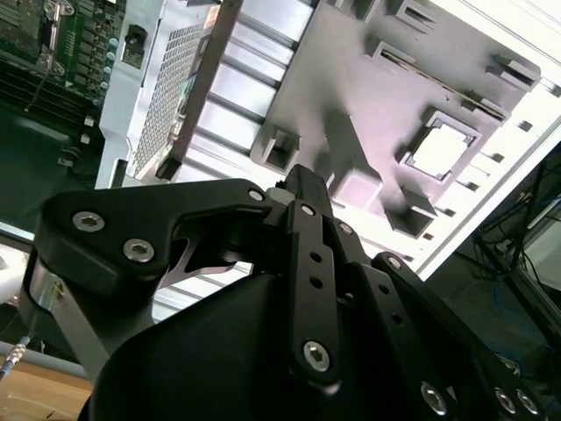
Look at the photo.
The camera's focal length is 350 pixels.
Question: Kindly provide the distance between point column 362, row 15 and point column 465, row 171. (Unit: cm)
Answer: 21.1 centimetres

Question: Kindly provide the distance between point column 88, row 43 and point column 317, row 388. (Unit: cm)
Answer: 35.5 centimetres

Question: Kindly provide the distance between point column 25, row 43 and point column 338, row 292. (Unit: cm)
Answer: 36.5 centimetres

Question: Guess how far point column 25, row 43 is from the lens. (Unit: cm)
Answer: 31.1 centimetres

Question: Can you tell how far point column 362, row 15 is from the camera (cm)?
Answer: 27.8 centimetres

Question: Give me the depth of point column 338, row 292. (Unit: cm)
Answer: 10.8 centimetres

